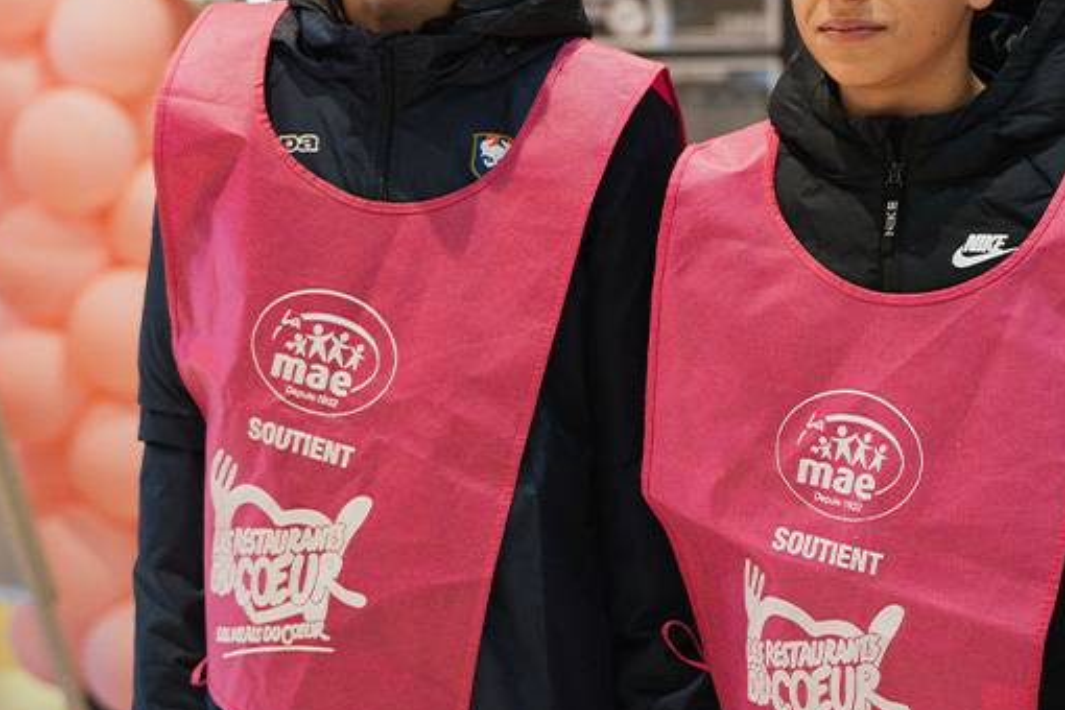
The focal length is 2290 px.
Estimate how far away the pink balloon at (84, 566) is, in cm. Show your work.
Edge pixels: (44, 514), (78, 639)
Actual size ~ 26.7 cm
Apparent size = sqrt((78 - 44)**2 + (639 - 514)**2) = 130 px
Distance = focal length * actual size / apparent size = 2290 * 26.7 / 130 = 470.3 cm
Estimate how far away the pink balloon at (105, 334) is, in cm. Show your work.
Edge pixels: (115, 270), (106, 397)
Actual size ~ 25.1 cm
Apparent size = sqrt((115 - 106)**2 + (397 - 270)**2) = 127 px
Distance = focal length * actual size / apparent size = 2290 * 25.1 / 127 = 452.6 cm
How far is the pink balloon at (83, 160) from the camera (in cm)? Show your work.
Edge pixels: (9, 153), (141, 153)
Actual size ~ 25.7 cm
Apparent size = 141 - 9 = 132 px
Distance = focal length * actual size / apparent size = 2290 * 25.7 / 132 = 445.9 cm
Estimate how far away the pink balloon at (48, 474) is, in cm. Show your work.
Edge pixels: (24, 445), (41, 510)
Actual size ~ 14.0 cm
Apparent size = sqrt((41 - 24)**2 + (510 - 445)**2) = 67 px
Distance = focal length * actual size / apparent size = 2290 * 14.0 / 67 = 478.5 cm
